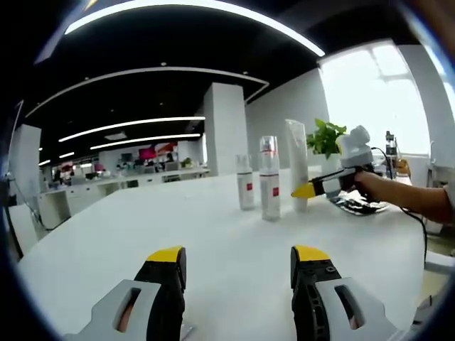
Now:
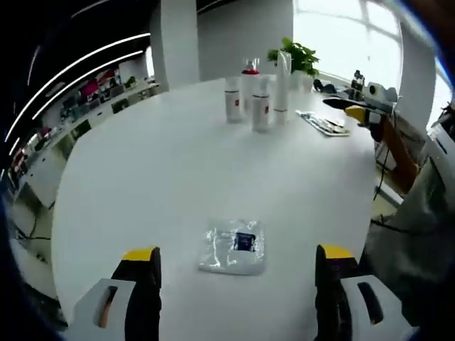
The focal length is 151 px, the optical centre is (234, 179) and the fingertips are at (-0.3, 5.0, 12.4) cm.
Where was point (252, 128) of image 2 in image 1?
[262, 215]
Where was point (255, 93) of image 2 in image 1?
[262, 172]
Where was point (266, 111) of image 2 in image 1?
[274, 193]
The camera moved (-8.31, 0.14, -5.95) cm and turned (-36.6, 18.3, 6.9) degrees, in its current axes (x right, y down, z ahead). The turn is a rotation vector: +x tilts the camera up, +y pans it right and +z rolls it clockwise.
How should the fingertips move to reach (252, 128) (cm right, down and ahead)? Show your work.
Match in image 1: (262, 215)
Lens distortion: small
Corrected for the turn = (262, 215) rotated by (36.6, -18.3, -6.9) degrees = (210, 113)
Parallax in x = 210 − 252 = -42 px
Pixels from centre = 210 − 234 = -24 px
Depth = (focal length × move right − pixels from centre × move ahead) / parallax = (151 × (-8.31) − (-24) × (-5.95)) / (-42) = (-1254.81 − 142.8) / (-42) = -1397.61 / (-42) = 33.3 cm
Right of the camera ≈ 3.9 cm
Down from the camera ≈ -11.8 cm
Offset = (right, down, depth) − fingertips = (3.9, -11.8, 33.3) − (-0.3, 5.0, 12.4) = (4.2, -16.8, 20.9) cm
Between the fingers? no
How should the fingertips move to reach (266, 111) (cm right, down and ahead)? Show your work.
Match in image 1: (274, 193)
Lens distortion: small
Corrected for the turn = (274, 193) rotated by (36.6, -18.3, -6.9) degrees = (221, 85)
Parallax in x = 221 − 266 = -45 px
Pixels from centre = 221 − 234 = -13 px
Depth = (focal length × move right − pixels from centre × move ahead) / parallax = (151 × (-8.31) − (-13) × (-5.95)) / (-45) = (-1254.81 − 77.35) / (-45) = -1332.16 / (-45) = 29.6 cm
Right of the camera ≈ 6.7 cm
Down from the camera ≈ -14.6 cm
Offset = (right, down, depth) − fingertips = (6.7, -14.6, 29.6) − (-0.3, 5.0, 12.4) = (7.0, -19.6, 17.2) cm
Between the fingers? no
